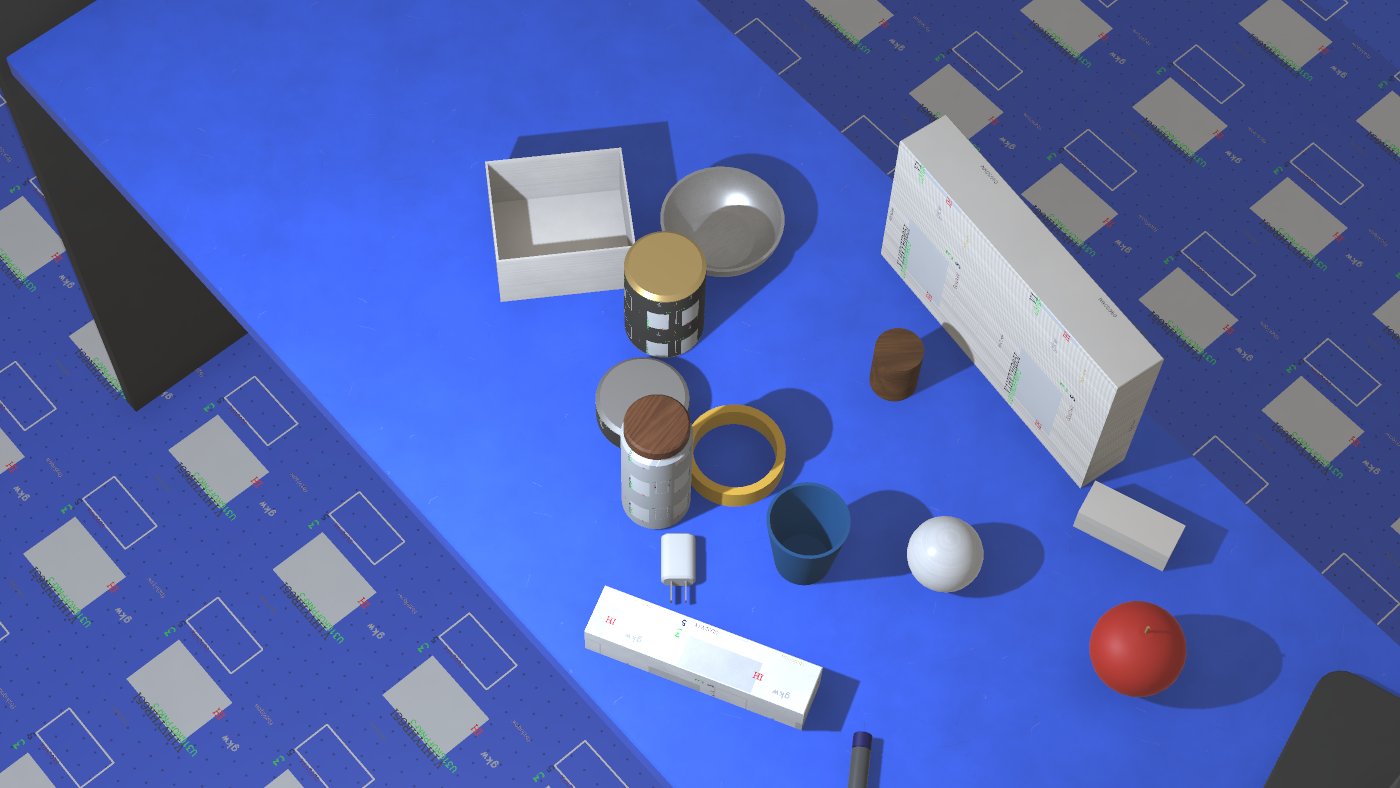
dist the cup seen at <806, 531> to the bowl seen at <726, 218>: 0.34 meters.
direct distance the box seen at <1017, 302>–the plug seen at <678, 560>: 0.37 meters.
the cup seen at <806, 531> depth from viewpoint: 2.13 meters.
